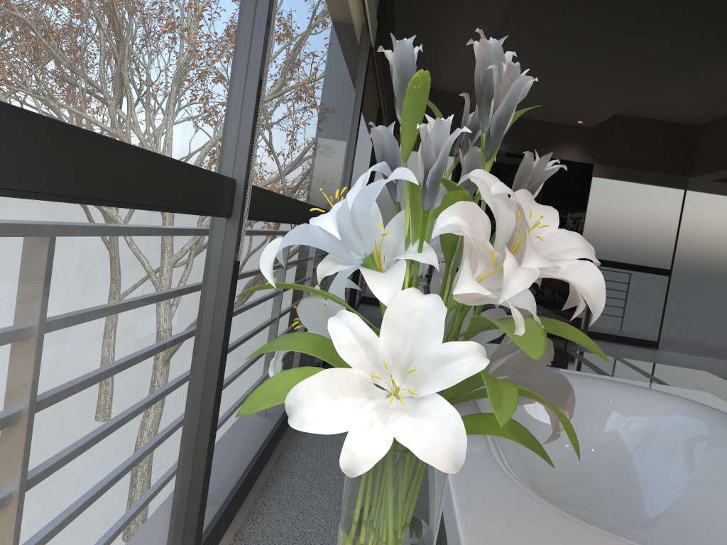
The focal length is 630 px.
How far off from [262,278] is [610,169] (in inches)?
181

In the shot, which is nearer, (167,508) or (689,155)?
(167,508)

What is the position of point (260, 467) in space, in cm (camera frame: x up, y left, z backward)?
(-78, 40, -244)

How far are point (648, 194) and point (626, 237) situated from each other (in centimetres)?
31

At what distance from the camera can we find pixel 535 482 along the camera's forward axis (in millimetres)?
2580

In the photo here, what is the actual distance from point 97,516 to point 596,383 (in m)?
2.09

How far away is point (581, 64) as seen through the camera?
4003 mm

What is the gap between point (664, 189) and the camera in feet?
13.2

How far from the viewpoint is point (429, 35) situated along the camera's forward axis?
4.05m

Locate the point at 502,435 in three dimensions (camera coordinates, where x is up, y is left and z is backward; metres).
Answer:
(-0.21, -0.17, -0.77)

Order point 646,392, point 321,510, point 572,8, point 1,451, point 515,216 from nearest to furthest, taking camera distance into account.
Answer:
point 515,216, point 321,510, point 646,392, point 1,451, point 572,8

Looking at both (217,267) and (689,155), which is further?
(689,155)

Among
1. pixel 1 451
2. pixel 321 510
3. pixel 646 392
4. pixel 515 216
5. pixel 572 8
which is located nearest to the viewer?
pixel 515 216

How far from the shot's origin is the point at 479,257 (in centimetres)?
76

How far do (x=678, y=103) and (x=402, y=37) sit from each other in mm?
1800

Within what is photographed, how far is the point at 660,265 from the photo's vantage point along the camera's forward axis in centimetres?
403

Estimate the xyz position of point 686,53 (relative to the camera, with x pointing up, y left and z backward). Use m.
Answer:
(1.34, -2.03, -3.96)

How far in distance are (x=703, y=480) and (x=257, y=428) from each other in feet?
6.97

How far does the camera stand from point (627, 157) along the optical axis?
158 inches

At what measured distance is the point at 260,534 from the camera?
6.58 feet

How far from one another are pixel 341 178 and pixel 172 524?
12.2 ft

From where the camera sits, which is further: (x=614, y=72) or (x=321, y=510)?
(x=614, y=72)

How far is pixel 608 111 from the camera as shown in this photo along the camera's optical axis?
401 cm
